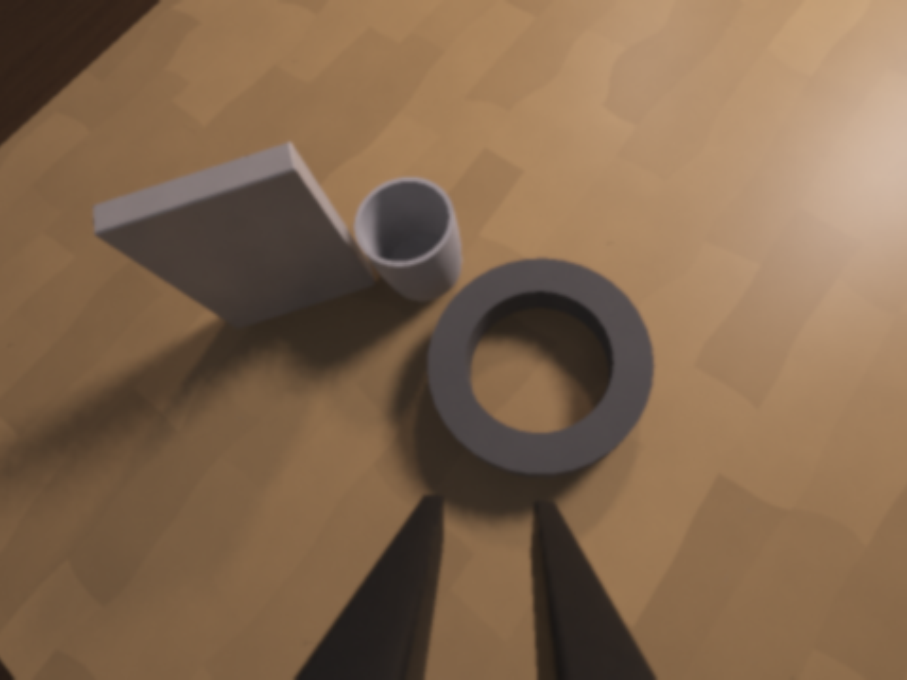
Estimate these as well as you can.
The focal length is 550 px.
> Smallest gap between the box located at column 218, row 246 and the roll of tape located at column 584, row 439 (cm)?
5cm
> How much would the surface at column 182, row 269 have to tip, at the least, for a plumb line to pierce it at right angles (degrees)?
90°
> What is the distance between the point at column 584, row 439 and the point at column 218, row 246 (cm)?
20cm
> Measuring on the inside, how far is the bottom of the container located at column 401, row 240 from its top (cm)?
5cm
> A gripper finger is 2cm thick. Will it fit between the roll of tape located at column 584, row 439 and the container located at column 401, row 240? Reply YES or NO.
NO
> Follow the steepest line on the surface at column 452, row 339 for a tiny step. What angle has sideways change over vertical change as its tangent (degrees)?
90°
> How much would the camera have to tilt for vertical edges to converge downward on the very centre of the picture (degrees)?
21°
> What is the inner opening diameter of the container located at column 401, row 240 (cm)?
5cm
